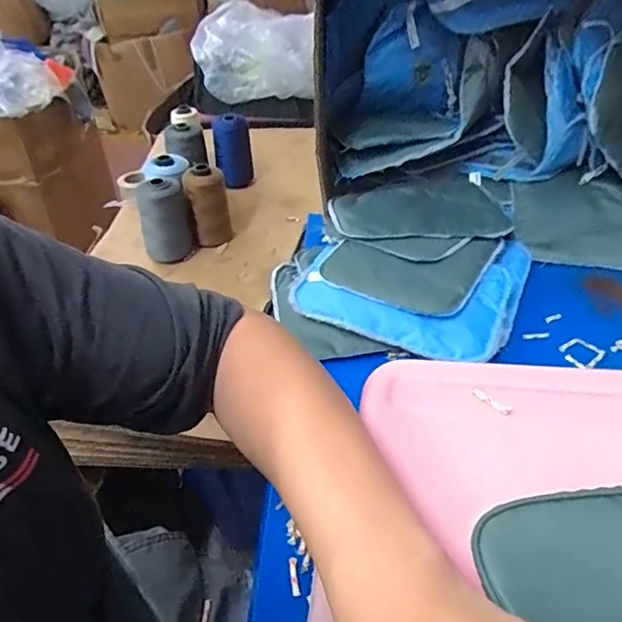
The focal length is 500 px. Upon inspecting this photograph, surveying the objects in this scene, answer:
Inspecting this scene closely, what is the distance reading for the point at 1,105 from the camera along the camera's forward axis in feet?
4.11

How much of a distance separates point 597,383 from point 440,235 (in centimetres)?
32.3

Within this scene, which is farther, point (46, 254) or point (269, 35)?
point (269, 35)

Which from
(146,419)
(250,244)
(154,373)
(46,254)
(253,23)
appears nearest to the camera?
(46,254)

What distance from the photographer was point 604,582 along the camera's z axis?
0.26m

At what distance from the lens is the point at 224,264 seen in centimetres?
73.0

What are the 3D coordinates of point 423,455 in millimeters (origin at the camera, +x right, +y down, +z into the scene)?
(71, 92, 323)

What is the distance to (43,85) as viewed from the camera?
1.42 meters

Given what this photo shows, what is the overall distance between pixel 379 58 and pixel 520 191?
28.1 centimetres

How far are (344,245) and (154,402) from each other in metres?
0.38

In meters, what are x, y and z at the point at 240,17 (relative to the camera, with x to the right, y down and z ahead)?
(-0.158, -0.650, 1.118)

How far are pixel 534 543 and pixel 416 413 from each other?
10.3 centimetres

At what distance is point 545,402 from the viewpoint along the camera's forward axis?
0.34 meters

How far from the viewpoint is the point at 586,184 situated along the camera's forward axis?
0.74 meters

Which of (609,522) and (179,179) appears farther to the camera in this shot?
(179,179)

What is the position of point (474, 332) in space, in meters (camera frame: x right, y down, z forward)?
(0.175, 0.024, 0.550)

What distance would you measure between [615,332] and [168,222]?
58.6 centimetres

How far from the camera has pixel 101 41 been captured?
6.922 ft

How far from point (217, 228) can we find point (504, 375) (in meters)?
0.49

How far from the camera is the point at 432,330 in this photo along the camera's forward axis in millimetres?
543

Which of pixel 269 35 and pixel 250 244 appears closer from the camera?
pixel 250 244

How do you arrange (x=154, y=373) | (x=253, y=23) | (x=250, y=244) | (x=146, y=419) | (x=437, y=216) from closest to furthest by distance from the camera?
(x=154, y=373) → (x=146, y=419) → (x=437, y=216) → (x=250, y=244) → (x=253, y=23)

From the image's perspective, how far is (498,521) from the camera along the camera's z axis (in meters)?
0.28
